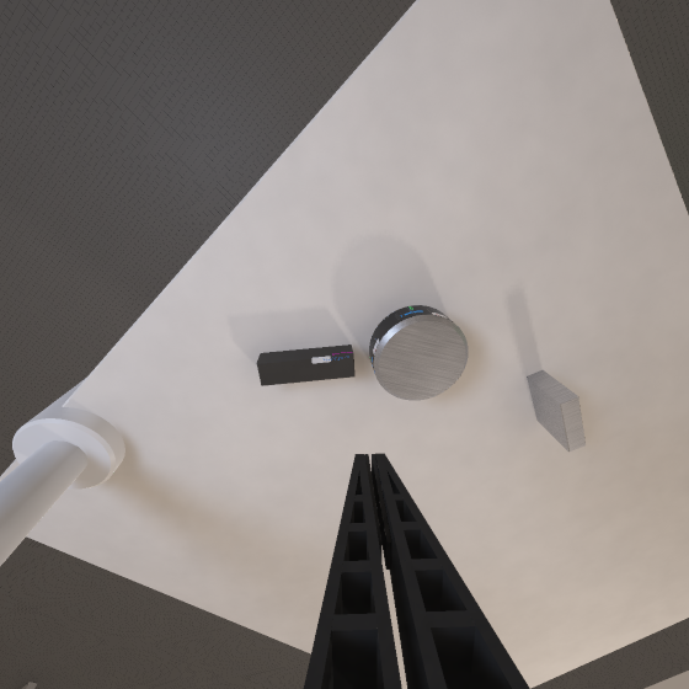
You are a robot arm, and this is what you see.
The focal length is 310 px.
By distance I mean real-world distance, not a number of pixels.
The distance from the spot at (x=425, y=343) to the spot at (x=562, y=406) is 0.144 meters.
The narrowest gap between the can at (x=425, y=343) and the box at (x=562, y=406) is 0.090 meters.
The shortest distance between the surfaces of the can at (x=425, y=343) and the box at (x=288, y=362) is 0.016 meters.
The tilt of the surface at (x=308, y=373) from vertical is 90 degrees.
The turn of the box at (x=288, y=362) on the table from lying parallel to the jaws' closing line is 3 degrees.
